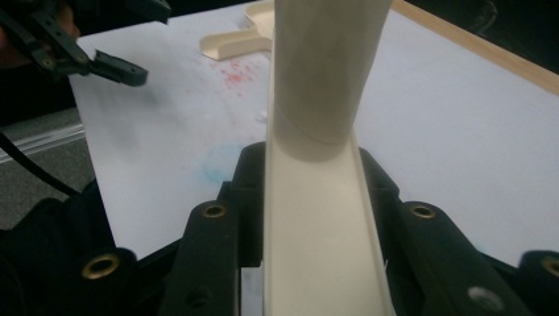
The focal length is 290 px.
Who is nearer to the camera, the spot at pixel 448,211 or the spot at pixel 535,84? spot at pixel 448,211
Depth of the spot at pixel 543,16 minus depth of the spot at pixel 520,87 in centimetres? 101.2
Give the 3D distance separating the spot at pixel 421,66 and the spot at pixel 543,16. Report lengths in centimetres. 156.6
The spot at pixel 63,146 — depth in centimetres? 108.3
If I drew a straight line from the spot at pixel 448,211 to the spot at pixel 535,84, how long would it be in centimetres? 26.3
